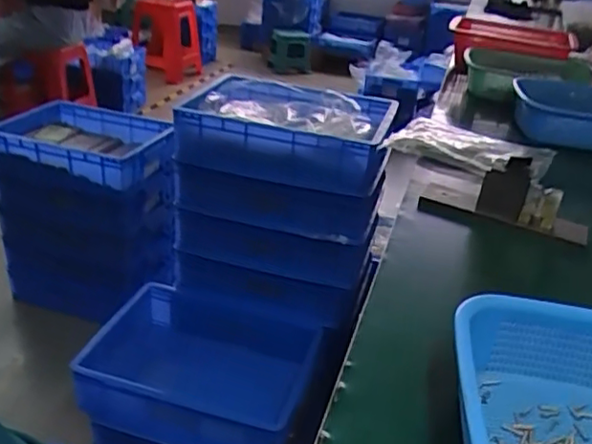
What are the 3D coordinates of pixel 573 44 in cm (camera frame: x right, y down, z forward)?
(65.0, -41.6, 140.9)

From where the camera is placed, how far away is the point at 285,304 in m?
1.27

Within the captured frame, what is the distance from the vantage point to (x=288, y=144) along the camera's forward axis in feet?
3.73

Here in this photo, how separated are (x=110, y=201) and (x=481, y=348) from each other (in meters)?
1.17

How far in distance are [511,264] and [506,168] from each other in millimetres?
135

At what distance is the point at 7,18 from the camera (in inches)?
101.08

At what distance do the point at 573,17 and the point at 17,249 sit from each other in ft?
5.40

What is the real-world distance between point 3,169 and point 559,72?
135.9cm

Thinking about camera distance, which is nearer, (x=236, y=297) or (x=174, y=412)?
(x=174, y=412)

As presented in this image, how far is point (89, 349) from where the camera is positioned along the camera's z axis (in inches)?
43.46

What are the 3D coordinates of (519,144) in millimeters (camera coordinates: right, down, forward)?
(379, -130, 1019)

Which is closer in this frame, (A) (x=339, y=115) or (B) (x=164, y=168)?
(A) (x=339, y=115)

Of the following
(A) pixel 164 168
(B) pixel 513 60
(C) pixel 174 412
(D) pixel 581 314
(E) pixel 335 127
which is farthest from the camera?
(A) pixel 164 168

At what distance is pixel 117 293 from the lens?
5.084ft

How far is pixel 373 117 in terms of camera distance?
133.1 cm

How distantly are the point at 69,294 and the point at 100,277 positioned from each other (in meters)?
0.10

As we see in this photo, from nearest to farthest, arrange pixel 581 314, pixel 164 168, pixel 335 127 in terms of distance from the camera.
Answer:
pixel 581 314 < pixel 335 127 < pixel 164 168

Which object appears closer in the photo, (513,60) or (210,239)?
(210,239)

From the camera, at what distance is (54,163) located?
148.4 centimetres

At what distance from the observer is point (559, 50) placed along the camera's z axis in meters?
1.34

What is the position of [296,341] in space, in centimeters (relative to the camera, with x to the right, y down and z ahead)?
(0.0, 25.4, 128.2)

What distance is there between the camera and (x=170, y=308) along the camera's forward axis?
132.0cm

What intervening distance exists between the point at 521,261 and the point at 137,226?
112.1cm
